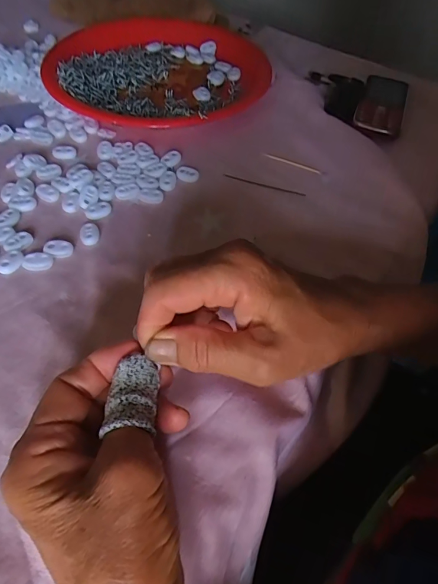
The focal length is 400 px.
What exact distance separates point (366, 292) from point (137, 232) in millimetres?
191

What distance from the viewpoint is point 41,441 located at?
17.3 centimetres

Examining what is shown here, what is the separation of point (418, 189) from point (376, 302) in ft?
0.682

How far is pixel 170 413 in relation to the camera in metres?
0.196

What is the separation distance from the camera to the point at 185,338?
203 millimetres

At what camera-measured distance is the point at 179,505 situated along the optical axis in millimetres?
215

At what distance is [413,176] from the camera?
39.6cm

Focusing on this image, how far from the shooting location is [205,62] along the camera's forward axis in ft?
1.679

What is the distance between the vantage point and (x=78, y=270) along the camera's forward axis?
308mm

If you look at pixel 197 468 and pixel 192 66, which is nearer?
pixel 197 468

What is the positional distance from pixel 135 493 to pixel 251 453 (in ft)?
0.297

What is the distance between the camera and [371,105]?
1.519 feet

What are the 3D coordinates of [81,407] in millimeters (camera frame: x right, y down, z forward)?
(-67, 56, 194)

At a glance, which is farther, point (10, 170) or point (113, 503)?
point (10, 170)

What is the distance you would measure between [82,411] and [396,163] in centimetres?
37.4

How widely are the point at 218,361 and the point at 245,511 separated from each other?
0.290 feet

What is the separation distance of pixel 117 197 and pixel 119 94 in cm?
17.0

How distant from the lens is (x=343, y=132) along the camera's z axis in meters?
0.427

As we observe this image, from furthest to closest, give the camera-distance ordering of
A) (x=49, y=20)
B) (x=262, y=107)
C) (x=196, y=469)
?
(x=49, y=20) → (x=262, y=107) → (x=196, y=469)

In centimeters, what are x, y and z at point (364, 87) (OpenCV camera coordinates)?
(17.2, -24.1, 47.2)

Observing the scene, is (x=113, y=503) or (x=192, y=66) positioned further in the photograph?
(x=192, y=66)

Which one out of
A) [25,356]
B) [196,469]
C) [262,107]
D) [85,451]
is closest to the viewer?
[85,451]

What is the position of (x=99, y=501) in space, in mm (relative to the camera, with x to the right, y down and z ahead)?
(-47, 82, 157)
